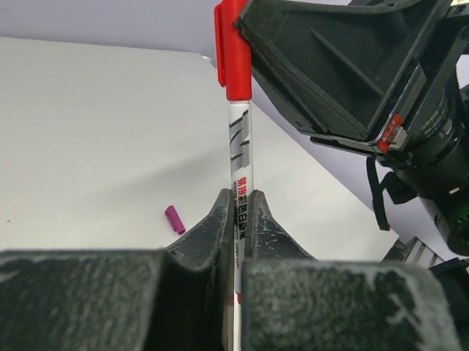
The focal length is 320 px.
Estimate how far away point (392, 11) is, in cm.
15.4
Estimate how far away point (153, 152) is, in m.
0.504
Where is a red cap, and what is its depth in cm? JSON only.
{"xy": [233, 51], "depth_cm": 12.8}
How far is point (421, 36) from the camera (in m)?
0.160
